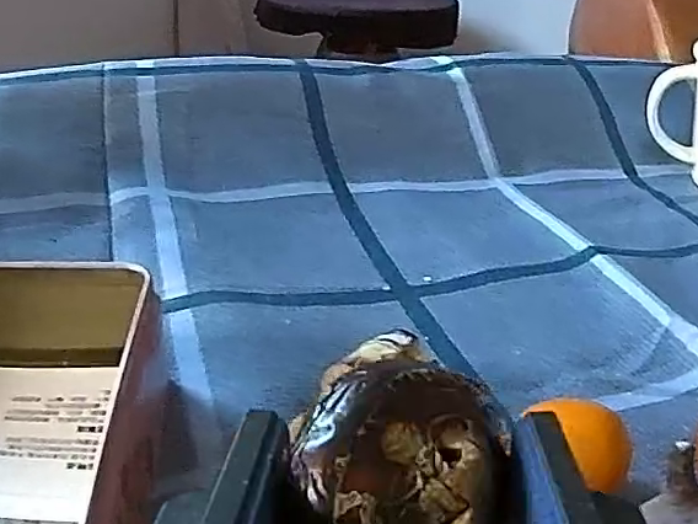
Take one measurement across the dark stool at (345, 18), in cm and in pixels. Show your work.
True span ~ 59.5 cm
Edges: (254, 10), (457, 29)
Span in the image = sqrt((457 - 254)**2 + (29 - 10)**2) = 204 px
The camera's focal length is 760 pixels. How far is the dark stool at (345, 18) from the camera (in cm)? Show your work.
Distance = focal length * true span / span in the image = 760 * 59.5 / 204 = 221.7 cm
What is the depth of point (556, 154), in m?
0.50
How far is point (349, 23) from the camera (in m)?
2.10
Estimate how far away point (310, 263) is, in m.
0.36
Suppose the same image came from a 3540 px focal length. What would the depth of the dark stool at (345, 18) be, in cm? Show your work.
Distance = focal length * true span / span in the image = 3540 * 59.5 / 204 = 1032.5 cm
